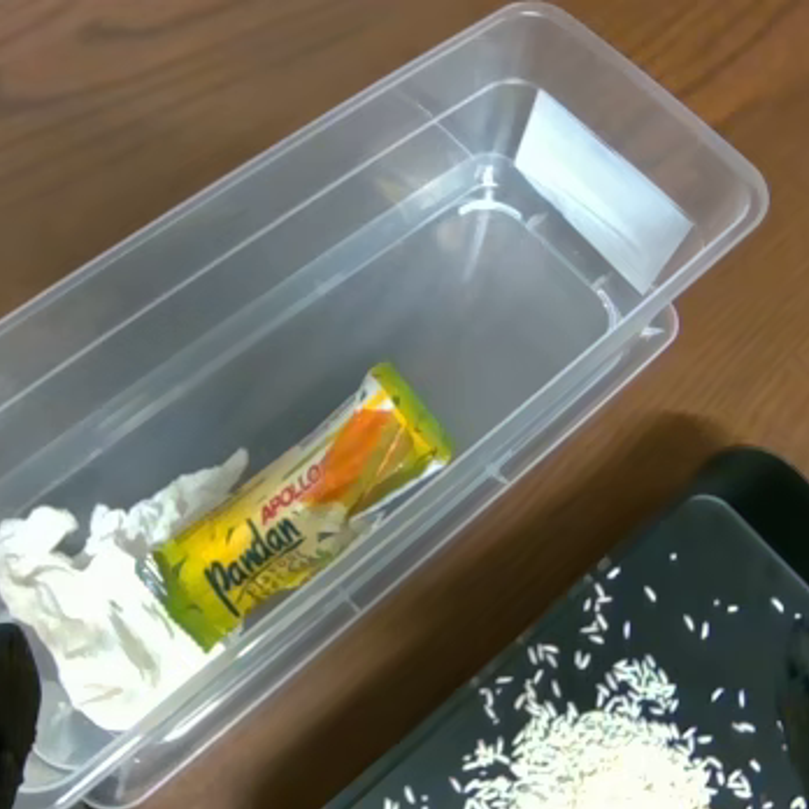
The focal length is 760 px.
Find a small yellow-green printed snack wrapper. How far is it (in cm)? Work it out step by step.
Position in the image: (284, 526)
Opposite edges: (173, 614), (421, 407)
Apparent span = sqrt((421 - 173)^2 + (614 - 407)^2) = 323 px
Actual span ≈ 13.0 cm
Depth = focal length * actual span / apparent span = 760 * 13.0 / 323 = 30.6 cm
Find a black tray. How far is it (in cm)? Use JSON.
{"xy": [754, 547], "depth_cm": 32.5}
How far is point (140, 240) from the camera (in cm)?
25.3
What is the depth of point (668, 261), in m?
0.326
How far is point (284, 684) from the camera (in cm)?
29.8
